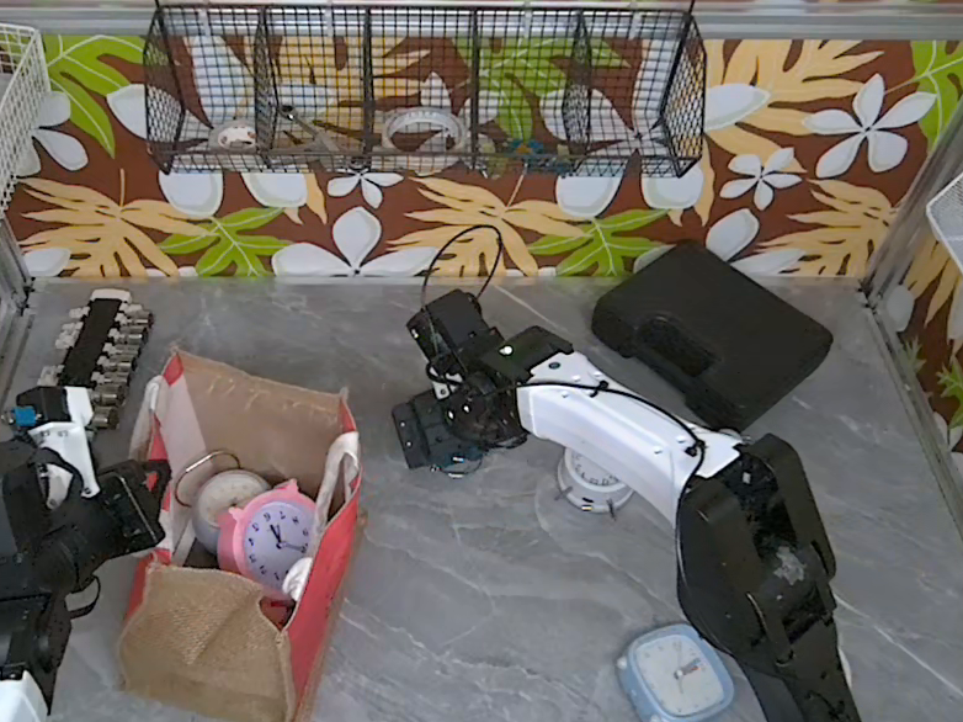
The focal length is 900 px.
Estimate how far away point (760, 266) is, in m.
1.247
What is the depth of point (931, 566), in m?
0.968
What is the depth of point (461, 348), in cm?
80.2
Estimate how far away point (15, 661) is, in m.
0.533
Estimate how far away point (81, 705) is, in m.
0.872
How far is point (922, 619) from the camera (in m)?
0.937
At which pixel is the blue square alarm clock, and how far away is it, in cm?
(671, 674), 85.8 cm
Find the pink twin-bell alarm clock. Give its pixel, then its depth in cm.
(257, 539), 85.0 cm
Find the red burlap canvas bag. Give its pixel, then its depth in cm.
(195, 633), 76.0 cm
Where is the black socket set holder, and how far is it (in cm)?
(97, 350), 113.6 cm
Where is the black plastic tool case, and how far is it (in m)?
(753, 334), 1.117 m
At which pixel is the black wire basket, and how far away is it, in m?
(266, 75), 0.980 m
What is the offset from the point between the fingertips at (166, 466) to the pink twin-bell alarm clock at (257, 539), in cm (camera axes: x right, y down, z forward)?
7.1, 7.4, 5.6
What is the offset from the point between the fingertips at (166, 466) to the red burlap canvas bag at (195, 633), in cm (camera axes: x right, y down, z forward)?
3.3, 13.8, -3.4
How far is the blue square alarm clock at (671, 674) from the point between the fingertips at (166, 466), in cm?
51.1
